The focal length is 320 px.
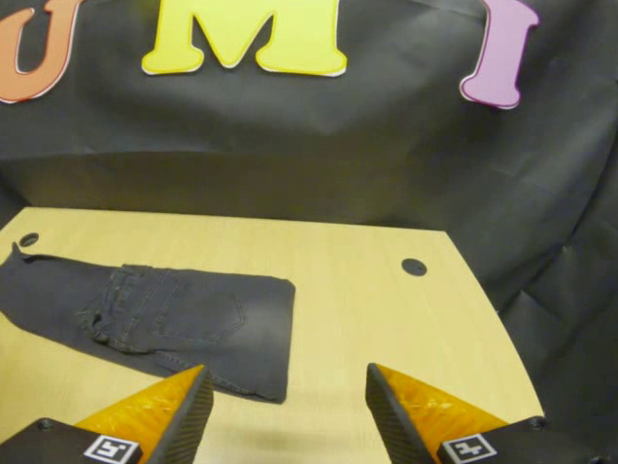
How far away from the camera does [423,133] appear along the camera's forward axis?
0.315m

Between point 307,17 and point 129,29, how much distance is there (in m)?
0.207

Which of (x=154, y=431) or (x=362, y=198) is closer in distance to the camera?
(x=154, y=431)

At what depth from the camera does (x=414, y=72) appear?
0.880 ft

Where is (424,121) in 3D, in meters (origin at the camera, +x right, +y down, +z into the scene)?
(0.126, -0.137, 0.305)

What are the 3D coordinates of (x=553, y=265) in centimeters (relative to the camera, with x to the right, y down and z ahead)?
(39.6, 5.4, 38.8)

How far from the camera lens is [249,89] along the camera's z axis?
29.7cm

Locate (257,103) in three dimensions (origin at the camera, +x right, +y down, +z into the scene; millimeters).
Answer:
(-54, -157, 308)

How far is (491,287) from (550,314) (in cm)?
12.8

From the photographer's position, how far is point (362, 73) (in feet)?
0.906

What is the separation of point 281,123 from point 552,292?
19.56 inches

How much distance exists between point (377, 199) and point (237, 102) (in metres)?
0.211

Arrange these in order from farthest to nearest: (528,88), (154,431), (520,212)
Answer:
(520,212)
(528,88)
(154,431)

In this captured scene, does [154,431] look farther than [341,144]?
No

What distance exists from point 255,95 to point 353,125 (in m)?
0.111

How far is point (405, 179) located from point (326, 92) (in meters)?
0.147

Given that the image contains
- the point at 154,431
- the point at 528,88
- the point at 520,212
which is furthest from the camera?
the point at 520,212

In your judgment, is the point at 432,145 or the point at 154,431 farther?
the point at 432,145

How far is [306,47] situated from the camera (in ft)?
0.855

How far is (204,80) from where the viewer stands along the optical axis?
0.955 ft

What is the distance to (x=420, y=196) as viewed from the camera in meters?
0.370

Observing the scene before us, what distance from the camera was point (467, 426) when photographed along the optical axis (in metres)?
0.074

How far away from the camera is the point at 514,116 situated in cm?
28.0
